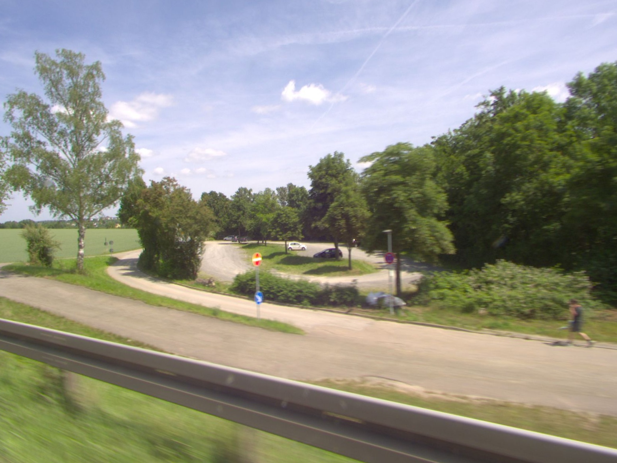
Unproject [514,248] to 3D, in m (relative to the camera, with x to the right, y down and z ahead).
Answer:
(16.26, 1.31, 31.68)

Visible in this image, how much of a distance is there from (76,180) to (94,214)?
4675 millimetres

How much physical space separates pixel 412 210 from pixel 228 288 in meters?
14.3

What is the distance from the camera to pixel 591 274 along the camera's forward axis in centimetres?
2229

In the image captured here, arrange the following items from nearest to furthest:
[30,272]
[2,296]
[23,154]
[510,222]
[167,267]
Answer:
[2,296] → [23,154] → [30,272] → [510,222] → [167,267]

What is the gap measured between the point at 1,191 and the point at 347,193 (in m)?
35.0

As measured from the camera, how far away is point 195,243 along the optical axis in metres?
32.8

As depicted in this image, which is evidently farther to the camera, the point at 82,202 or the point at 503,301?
the point at 82,202

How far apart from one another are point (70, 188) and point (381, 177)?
65.0 ft

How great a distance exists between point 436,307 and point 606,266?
10051 mm

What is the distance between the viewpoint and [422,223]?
65.0 ft

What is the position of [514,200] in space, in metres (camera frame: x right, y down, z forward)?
(14.07, -2.03, 27.47)

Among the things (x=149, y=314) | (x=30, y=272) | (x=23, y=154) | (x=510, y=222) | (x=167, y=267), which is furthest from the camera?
(x=167, y=267)

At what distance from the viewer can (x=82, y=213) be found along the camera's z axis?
2719cm

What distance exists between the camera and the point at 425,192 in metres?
20.2

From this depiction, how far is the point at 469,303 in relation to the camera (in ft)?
66.4

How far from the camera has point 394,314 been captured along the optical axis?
1965 cm

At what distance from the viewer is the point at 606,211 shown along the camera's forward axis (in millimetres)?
23023

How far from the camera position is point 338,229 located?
37.4 metres

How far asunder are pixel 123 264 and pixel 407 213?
135ft

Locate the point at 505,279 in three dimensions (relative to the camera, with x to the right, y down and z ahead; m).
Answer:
(10.44, 2.46, 21.15)

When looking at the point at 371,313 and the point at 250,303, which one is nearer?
the point at 371,313

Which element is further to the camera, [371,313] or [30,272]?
[30,272]
